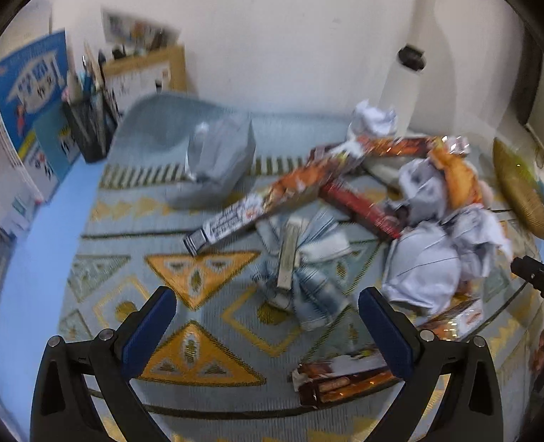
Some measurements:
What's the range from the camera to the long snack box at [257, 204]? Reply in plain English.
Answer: 13.8cm, roughly.
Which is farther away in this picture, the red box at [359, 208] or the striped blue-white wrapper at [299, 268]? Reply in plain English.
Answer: Farther: the red box
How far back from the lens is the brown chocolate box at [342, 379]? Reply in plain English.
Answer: I'd estimate 8.7cm.
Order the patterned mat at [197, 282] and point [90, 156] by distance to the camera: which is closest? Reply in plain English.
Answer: Looks like the patterned mat at [197, 282].
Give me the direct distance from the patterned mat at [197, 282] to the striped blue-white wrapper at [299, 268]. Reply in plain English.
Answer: Looks like 6.2cm.
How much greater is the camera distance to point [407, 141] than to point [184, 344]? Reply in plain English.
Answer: Point [407, 141] is farther by 5.8cm.
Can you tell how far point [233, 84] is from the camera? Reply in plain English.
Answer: Estimated at 21.6cm.
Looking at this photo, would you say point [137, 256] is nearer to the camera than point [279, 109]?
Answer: Yes.
